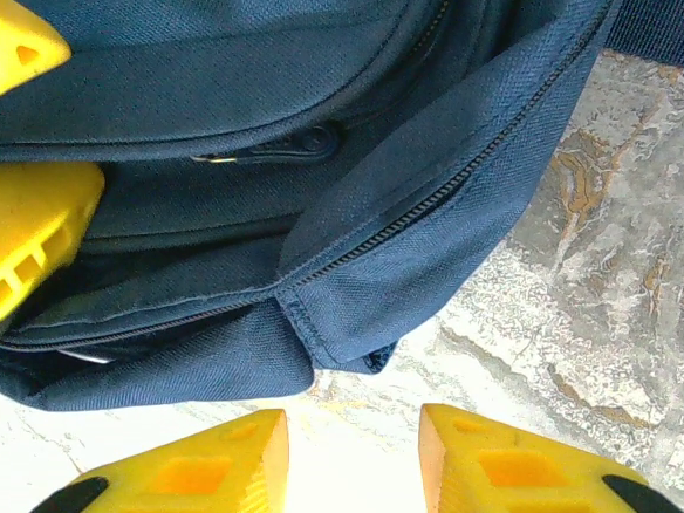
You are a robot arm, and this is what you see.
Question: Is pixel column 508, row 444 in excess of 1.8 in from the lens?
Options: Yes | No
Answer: Yes

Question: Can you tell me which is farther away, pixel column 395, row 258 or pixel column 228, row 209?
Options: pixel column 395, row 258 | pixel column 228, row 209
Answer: pixel column 228, row 209

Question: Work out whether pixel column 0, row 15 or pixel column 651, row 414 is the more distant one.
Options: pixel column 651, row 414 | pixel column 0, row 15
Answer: pixel column 651, row 414

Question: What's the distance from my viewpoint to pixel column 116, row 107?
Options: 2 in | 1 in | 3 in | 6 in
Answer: 6 in

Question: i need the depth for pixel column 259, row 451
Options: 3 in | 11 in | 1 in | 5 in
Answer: 3 in

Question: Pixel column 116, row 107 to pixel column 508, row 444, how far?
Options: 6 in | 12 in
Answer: 6 in

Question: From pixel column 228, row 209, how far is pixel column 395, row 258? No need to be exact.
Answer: 3 in

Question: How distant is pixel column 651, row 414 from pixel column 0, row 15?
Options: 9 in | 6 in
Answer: 9 in

